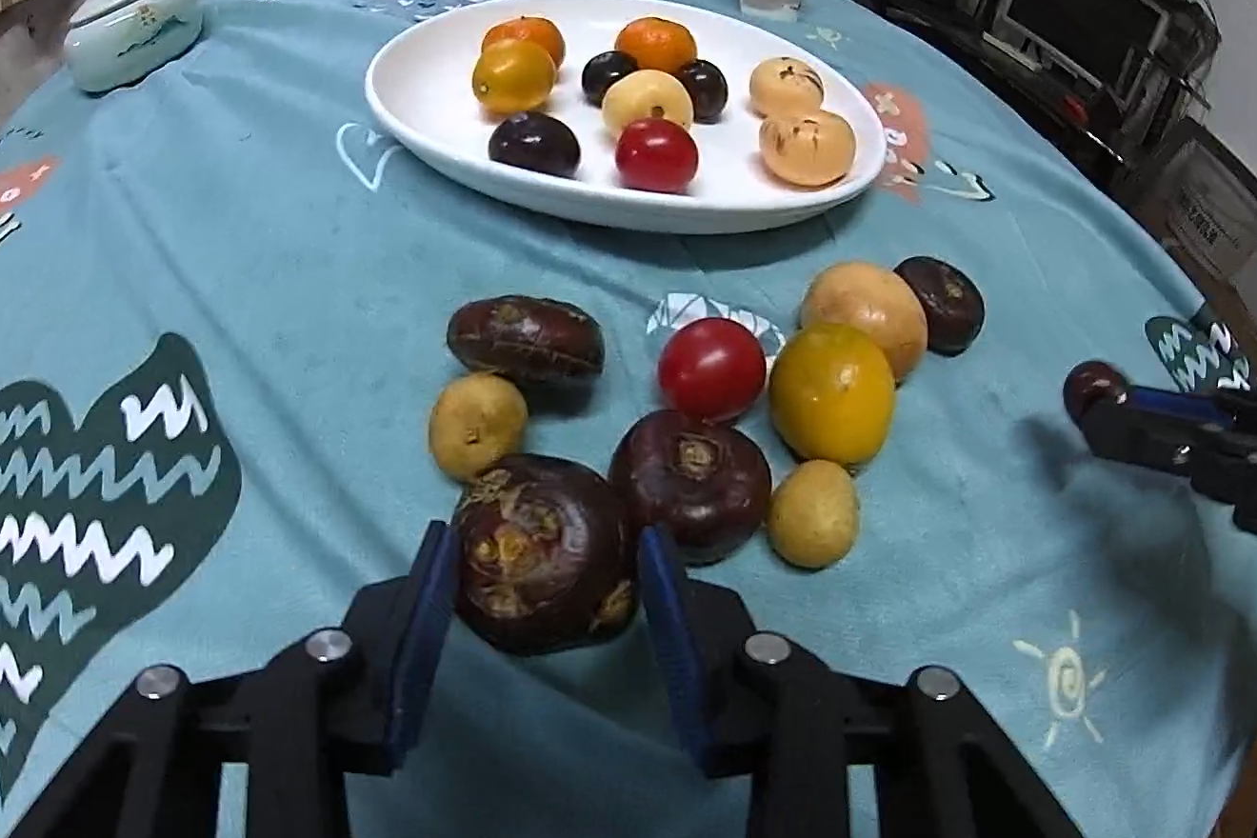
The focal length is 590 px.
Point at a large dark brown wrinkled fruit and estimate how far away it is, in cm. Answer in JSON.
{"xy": [544, 579], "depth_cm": 11.9}
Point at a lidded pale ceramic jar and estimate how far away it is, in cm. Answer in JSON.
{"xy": [134, 29], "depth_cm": 32.3}
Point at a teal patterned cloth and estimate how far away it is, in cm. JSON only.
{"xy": [213, 241], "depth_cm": 21.6}
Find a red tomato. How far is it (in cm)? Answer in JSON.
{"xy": [710, 369], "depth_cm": 15.5}
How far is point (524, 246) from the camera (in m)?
0.21
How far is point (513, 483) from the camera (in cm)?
13.0
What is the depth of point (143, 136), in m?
0.28
